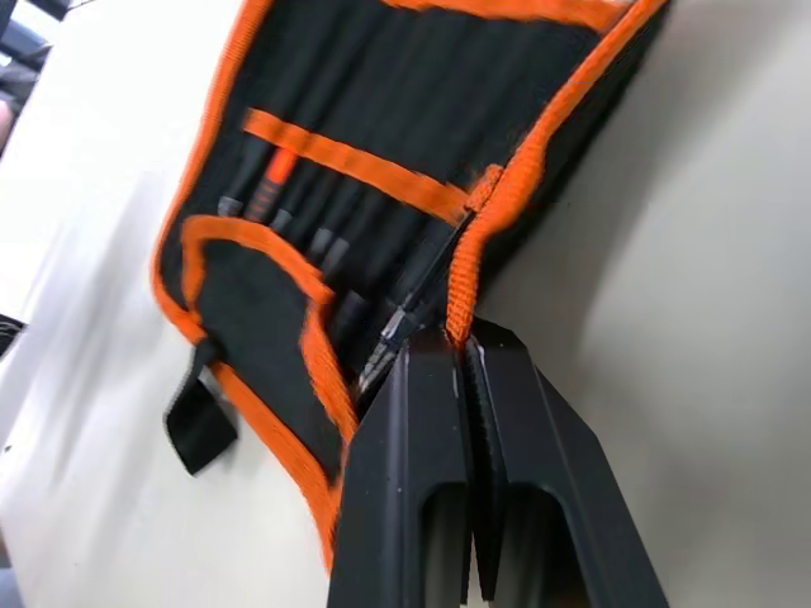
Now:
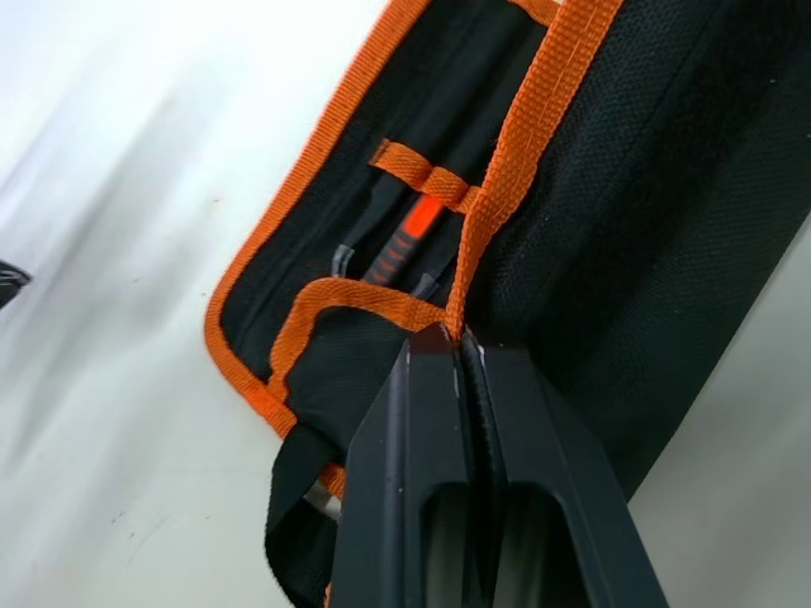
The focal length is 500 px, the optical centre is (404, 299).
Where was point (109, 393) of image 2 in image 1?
[116, 404]
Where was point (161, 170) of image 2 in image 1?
[137, 215]
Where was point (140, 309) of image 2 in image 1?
[132, 330]
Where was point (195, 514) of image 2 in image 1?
[182, 479]
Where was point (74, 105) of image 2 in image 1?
[75, 189]
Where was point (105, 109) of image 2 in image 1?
[96, 183]
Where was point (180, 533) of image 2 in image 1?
[173, 498]
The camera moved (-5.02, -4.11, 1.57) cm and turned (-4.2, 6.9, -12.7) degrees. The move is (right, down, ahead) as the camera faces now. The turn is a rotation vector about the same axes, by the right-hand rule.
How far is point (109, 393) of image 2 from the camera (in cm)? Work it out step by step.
Same point in image 1: (116, 404)
Lens distortion: small
With the camera's turn undone = (116, 404) rotated by (4.2, -6.9, 12.7) degrees = (19, 296)
Parallax in y = 296 - 393 = -97 px
Pixels from centre = 296 - 299 = -3 px
Depth = (focal length * move down - pixels from centre * move ahead) / parallax = (500 * (-4.11) - (-3) * 1.57) / (-97) = (-2055 - (-4.71)) / (-97) = -2050.29 / (-97) = 21.1 cm
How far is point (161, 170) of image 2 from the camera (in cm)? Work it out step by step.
Same point in image 1: (137, 215)
Lens distortion: small
With the camera's turn undone = (137, 215) rotated by (4.2, -6.9, 12.7) degrees = (80, 100)
Parallax in x = 80 - 161 = -81 px
Pixels from centre = 80 - 404 = -324 px
Depth = (focal length * move right - pixels from centre * move ahead) / parallax = (500 * (-5.02) - (-324) * 1.57) / (-81) = (-2510 - (-508.68)) / (-81) = -2001.32 / (-81) = 24.7 cm
